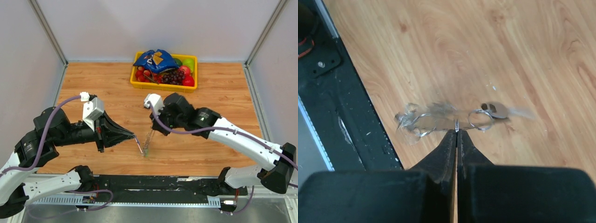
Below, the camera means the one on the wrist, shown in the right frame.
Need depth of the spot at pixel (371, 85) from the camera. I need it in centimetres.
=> 37.6 cm, roughly.
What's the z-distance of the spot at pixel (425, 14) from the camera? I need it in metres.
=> Approximately 0.362 m.
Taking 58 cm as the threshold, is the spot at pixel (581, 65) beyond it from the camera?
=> no
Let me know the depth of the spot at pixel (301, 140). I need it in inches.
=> The depth is 15.4 in.
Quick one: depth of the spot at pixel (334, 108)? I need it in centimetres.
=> Approximately 38.0 cm.
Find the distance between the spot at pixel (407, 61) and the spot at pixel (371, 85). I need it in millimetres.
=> roughly 82 mm
